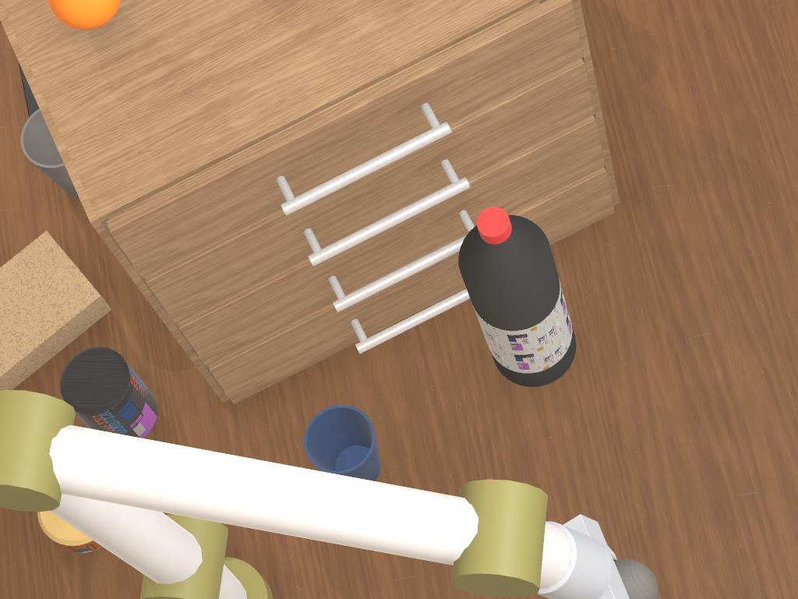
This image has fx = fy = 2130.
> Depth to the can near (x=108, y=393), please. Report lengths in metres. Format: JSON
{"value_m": 2.16}
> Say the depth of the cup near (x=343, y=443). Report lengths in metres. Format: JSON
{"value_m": 2.20}
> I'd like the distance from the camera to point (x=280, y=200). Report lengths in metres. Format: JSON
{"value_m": 1.93}
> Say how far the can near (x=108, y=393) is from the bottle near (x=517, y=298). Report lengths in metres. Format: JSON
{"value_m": 0.45}
